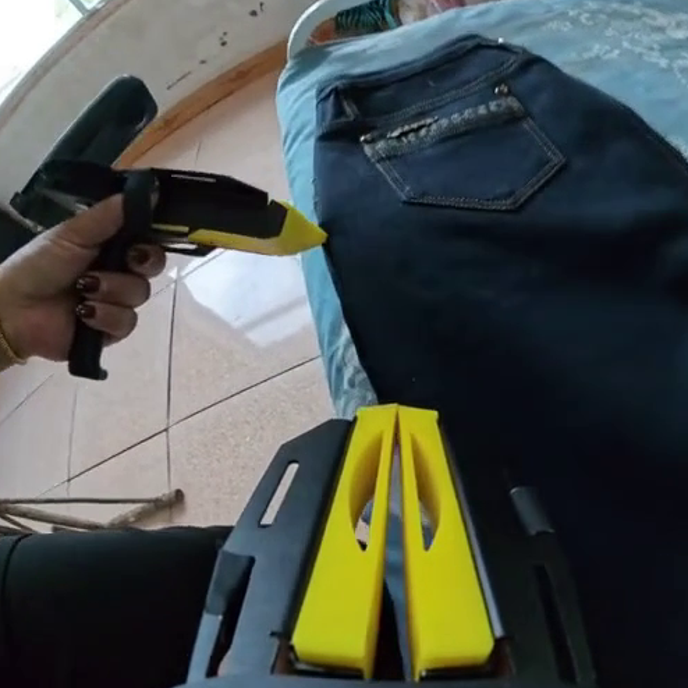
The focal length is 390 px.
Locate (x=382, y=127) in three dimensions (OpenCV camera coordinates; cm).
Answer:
(3.2, -21.7, 36.9)

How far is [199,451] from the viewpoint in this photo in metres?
0.976

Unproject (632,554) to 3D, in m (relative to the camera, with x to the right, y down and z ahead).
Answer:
(0.143, 0.100, 0.141)

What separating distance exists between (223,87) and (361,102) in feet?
8.306

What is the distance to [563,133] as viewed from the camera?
0.938 feet

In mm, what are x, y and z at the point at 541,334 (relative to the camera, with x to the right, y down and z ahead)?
(116, -9, 216)

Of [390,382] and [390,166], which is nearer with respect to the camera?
[390,382]

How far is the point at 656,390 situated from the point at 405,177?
0.250 metres

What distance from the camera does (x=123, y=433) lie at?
1167mm

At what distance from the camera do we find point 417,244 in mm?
281

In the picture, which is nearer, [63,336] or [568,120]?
[63,336]

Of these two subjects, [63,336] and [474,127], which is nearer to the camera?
[63,336]

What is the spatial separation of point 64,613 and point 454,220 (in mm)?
377

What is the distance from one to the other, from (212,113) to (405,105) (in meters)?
2.504

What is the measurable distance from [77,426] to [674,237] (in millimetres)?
1728

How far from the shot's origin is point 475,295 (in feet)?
0.801

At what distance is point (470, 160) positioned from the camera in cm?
30.9

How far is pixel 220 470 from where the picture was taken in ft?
3.005

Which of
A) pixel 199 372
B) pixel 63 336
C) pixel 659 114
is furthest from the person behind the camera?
pixel 199 372

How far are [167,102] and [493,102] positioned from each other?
2774mm

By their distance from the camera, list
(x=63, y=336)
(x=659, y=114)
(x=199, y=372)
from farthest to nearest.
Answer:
(x=199, y=372), (x=659, y=114), (x=63, y=336)

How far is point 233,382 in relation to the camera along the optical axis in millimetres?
1038

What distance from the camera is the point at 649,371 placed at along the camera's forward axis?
179 millimetres
